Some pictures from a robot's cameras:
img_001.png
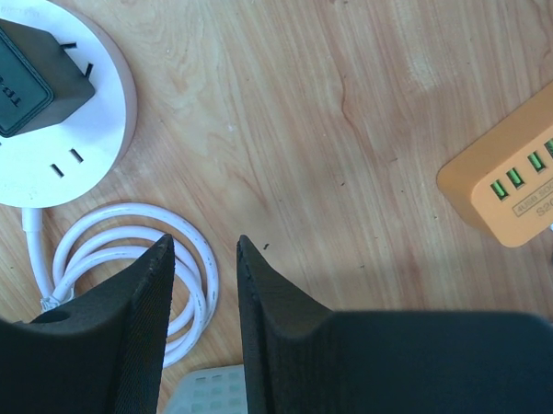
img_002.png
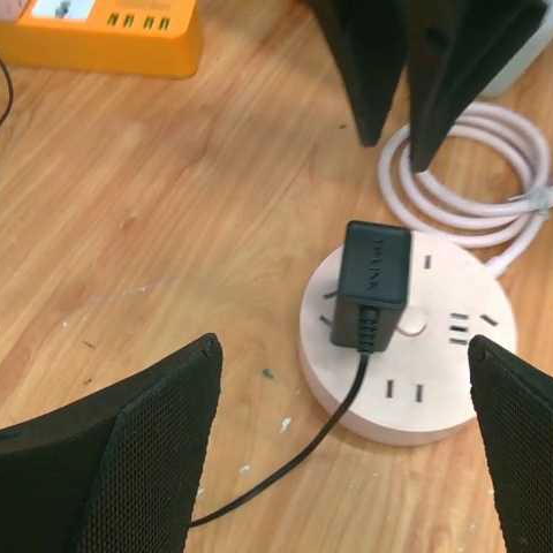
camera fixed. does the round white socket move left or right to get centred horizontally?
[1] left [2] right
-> 1
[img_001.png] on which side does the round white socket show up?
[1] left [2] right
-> 1
